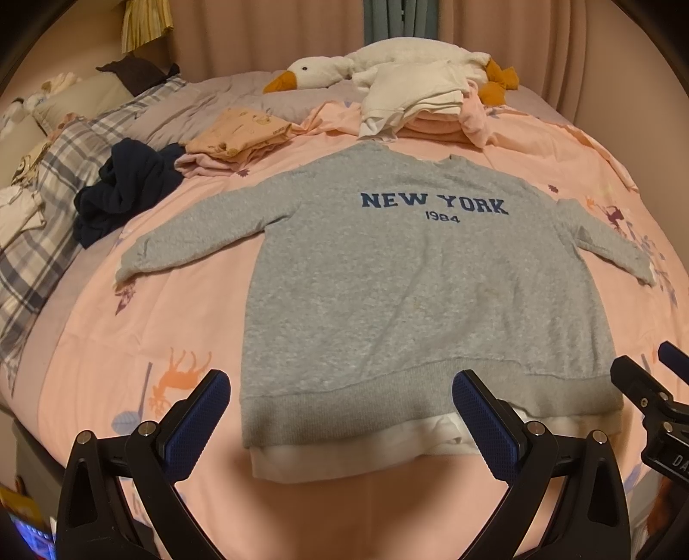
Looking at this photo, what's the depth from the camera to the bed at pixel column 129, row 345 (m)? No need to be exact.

0.23 metres.

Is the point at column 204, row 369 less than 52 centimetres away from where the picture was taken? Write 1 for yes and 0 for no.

1

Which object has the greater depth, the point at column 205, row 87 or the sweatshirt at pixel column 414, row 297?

The point at column 205, row 87.

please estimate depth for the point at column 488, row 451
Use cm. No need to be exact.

7 centimetres.

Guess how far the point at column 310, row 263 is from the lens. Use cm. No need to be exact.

28 centimetres.

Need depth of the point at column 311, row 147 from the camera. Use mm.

468 millimetres.

